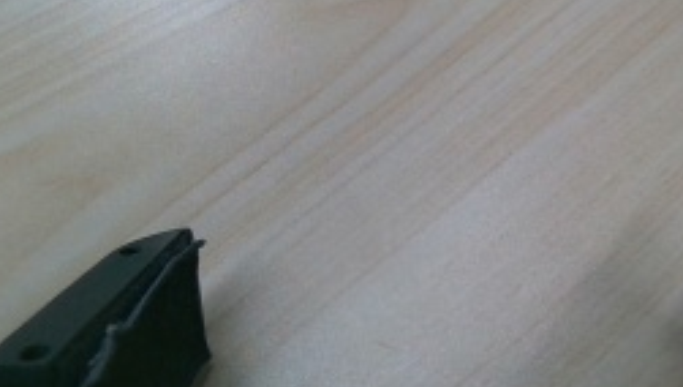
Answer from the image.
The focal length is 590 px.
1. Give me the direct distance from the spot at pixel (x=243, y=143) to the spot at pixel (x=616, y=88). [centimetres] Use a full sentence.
The spot at pixel (x=243, y=143) and the spot at pixel (x=616, y=88) are 8.2 cm apart.
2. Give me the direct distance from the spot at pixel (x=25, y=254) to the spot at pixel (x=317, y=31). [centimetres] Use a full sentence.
The spot at pixel (x=25, y=254) and the spot at pixel (x=317, y=31) are 7.7 cm apart.
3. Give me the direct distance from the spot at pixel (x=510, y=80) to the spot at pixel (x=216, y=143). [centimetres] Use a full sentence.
The spot at pixel (x=510, y=80) and the spot at pixel (x=216, y=143) are 6.5 cm apart.
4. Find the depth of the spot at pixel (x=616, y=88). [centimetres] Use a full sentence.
The spot at pixel (x=616, y=88) sits 12.7 cm from the camera.
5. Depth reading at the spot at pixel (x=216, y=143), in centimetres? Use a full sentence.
The spot at pixel (x=216, y=143) is at a depth of 12.5 cm.
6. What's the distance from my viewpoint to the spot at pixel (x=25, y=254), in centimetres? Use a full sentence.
From the lens, the spot at pixel (x=25, y=254) is about 11.4 cm away.
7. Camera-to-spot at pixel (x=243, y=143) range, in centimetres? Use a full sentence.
From where the picture was taken, the spot at pixel (x=243, y=143) is about 12.5 cm away.
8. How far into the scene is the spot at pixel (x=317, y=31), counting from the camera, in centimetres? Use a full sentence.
In camera coordinates, the spot at pixel (x=317, y=31) has a depth of 14.0 cm.
